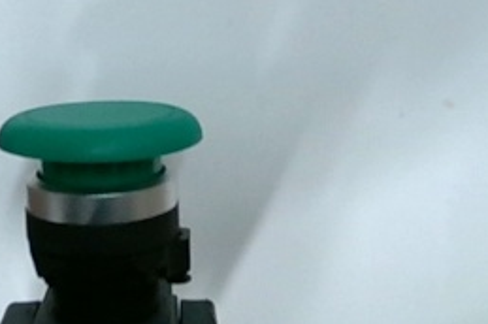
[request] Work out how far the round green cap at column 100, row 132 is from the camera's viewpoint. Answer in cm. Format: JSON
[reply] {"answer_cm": 12.1}
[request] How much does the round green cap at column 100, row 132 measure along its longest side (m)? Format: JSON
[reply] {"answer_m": 0.032}
